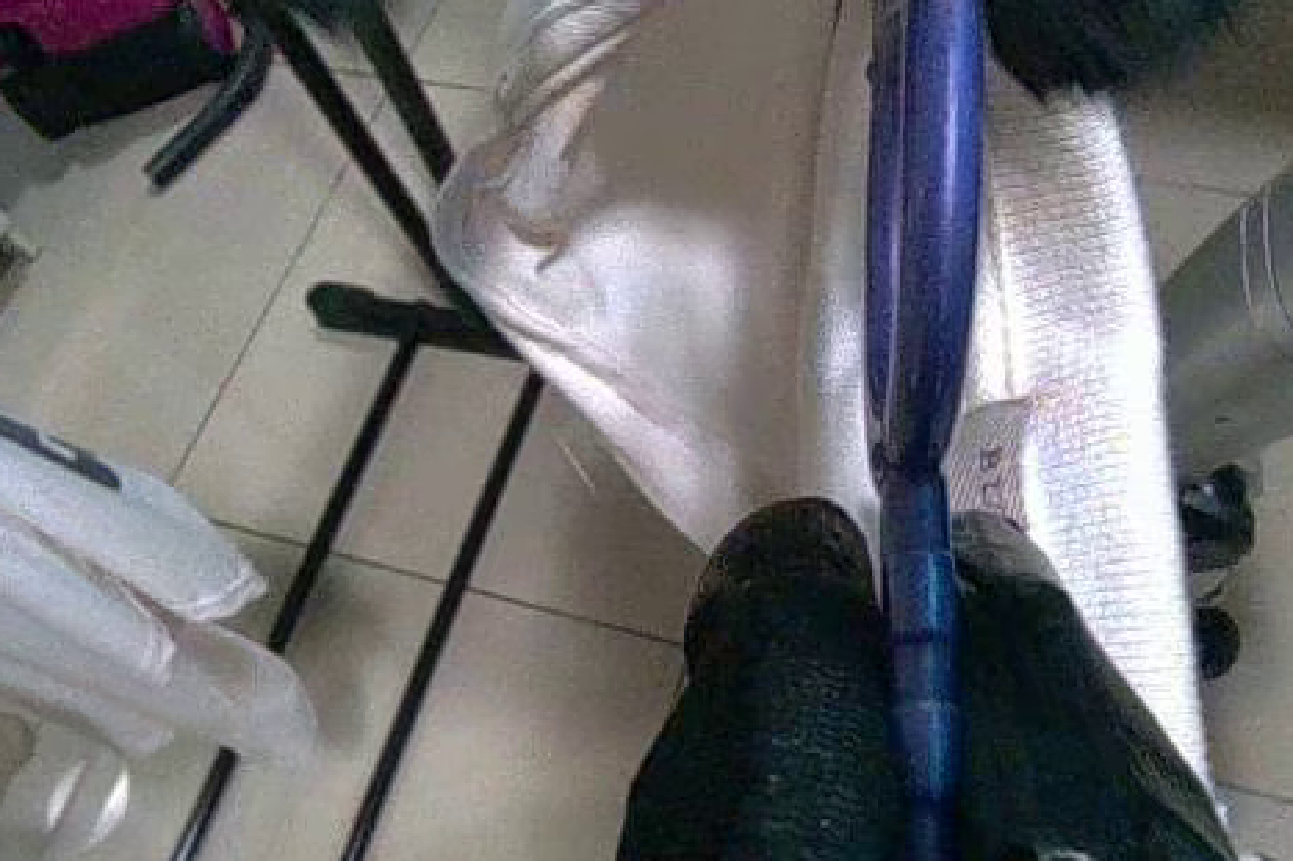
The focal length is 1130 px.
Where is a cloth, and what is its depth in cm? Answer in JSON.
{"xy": [56, 574], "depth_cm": 43.6}
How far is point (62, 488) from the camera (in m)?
0.43
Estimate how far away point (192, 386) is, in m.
1.11
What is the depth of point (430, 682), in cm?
95.4
